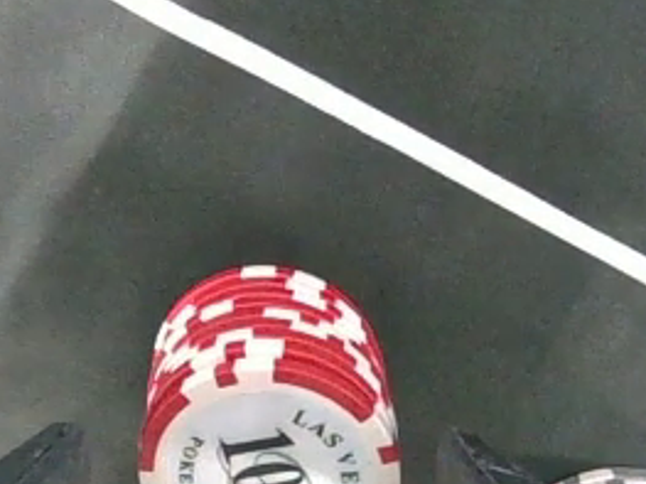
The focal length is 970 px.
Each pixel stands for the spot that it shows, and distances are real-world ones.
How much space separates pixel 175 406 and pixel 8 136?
0.176 ft

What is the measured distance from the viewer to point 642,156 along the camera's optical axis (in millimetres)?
154

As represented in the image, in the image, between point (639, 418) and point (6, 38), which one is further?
point (639, 418)

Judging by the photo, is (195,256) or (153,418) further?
(195,256)

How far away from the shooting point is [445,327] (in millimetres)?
167

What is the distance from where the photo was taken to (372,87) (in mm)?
152

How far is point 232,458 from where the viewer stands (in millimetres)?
143

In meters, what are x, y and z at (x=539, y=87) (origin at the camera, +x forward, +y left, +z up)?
(0.151, -0.033, 0.023)

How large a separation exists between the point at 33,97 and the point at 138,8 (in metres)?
0.023

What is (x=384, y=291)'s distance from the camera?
0.165m

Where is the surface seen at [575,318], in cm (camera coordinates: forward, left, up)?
(16.5, -4.3, -1.3)

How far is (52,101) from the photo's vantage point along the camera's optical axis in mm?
155

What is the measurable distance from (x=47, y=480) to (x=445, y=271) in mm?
76

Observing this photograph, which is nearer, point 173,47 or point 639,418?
point 173,47

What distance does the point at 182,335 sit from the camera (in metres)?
0.154

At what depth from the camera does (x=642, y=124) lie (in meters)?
0.152

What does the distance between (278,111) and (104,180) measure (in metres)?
0.031

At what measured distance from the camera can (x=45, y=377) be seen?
0.174 meters

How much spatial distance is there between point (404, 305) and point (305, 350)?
0.097 feet

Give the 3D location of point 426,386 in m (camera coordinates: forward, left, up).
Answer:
(0.171, -0.018, -0.026)

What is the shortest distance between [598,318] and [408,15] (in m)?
0.060
